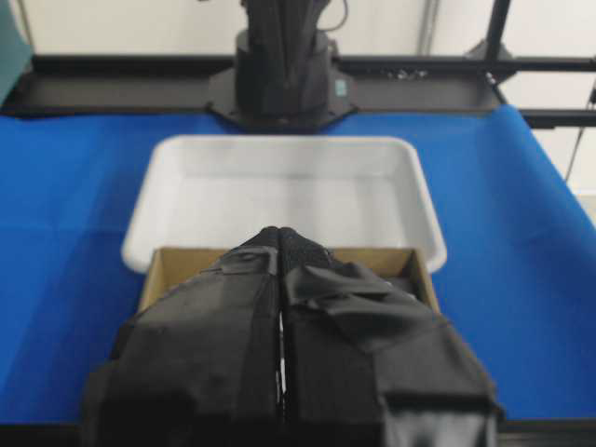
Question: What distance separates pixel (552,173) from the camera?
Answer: 64.5 cm

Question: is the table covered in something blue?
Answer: yes, the table surface is blue.

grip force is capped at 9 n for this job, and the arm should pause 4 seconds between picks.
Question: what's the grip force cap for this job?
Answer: the grip force is capped at 9 n.

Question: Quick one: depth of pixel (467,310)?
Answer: 49.4 cm

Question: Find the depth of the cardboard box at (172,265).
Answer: 47.7 cm

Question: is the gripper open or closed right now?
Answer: the gripper looks closed, with its two dark fingers together.

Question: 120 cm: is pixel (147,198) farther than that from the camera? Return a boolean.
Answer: false

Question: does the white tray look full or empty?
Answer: it looks empty

